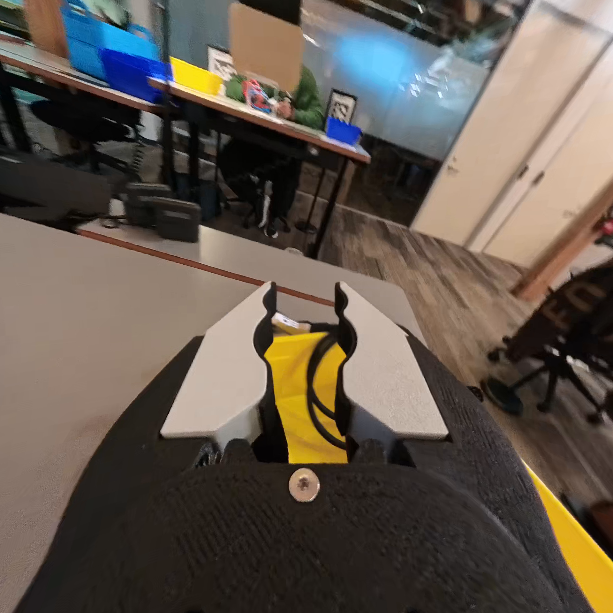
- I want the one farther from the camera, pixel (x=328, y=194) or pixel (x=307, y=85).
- Comparing pixel (x=328, y=194) with pixel (x=307, y=85), the object at greater depth is pixel (x=328, y=194).
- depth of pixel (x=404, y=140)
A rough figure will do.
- In this image, the depth of pixel (x=404, y=140) is roughly 11 feet.
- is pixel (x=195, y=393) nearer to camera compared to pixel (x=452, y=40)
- Yes.
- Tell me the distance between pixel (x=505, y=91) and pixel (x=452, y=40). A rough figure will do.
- In the real scene, pixel (x=505, y=91) and pixel (x=452, y=40) are separated by 3 feet, point to point.
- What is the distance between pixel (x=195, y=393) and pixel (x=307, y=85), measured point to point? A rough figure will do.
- The distance separating pixel (x=195, y=393) and pixel (x=307, y=85) is roughly 8 feet.
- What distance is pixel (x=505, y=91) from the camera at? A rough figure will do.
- Pixel (x=505, y=91) sits 10 feet from the camera.
